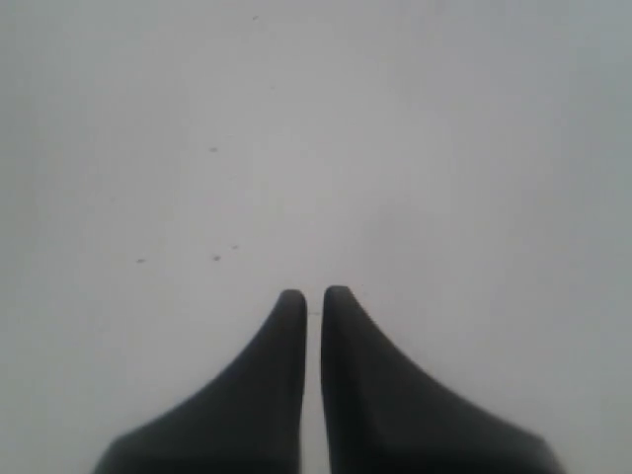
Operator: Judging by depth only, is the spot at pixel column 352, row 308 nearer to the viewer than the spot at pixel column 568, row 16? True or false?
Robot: true
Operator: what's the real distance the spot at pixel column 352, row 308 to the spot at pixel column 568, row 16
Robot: 24.7 cm
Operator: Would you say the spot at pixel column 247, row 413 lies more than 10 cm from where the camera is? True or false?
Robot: false
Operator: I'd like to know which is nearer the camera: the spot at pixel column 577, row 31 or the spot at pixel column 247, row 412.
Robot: the spot at pixel column 247, row 412
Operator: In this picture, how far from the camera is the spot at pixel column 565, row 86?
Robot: 26.2 cm
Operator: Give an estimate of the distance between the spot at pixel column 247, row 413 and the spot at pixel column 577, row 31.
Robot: 28.4 cm
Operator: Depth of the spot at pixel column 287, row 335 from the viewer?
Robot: 9.0 cm
